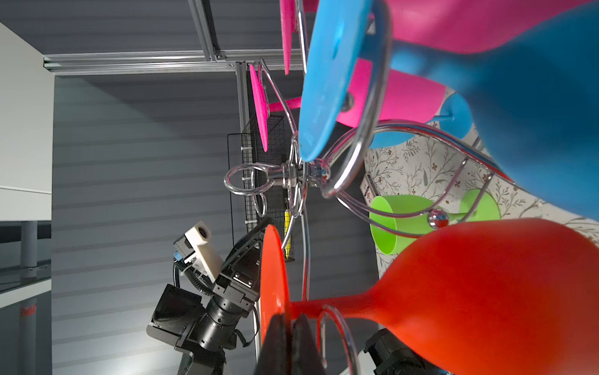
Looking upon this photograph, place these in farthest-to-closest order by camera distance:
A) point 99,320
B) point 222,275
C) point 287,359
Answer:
point 99,320, point 222,275, point 287,359

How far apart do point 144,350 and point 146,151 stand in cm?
53.5

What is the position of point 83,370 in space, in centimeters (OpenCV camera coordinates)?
(-58.8, 46.6, 68.4)

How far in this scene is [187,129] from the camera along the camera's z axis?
2.620 feet

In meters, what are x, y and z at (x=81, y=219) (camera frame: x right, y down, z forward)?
(-0.630, 0.086, 0.721)

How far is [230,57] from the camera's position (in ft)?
2.686

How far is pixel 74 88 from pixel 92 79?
5.7 cm

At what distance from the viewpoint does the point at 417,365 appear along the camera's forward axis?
47.9cm

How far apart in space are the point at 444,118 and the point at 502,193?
0.146 metres

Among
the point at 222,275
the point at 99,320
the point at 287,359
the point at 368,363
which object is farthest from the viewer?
the point at 99,320

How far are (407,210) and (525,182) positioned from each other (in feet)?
0.914

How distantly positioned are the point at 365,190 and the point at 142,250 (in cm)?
68.0

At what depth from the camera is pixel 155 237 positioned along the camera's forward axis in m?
0.749

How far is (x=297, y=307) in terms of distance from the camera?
11.0cm

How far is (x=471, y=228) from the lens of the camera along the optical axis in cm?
14.2

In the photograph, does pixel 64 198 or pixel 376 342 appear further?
pixel 64 198

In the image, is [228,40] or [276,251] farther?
[228,40]

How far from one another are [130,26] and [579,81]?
87.7cm

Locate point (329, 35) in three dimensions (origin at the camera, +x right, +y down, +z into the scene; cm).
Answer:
(1.0, -4.7, 8.4)

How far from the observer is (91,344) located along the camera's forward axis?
694 millimetres

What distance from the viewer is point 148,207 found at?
755 millimetres

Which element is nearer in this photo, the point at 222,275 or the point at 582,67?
the point at 582,67

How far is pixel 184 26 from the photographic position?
27.14 inches
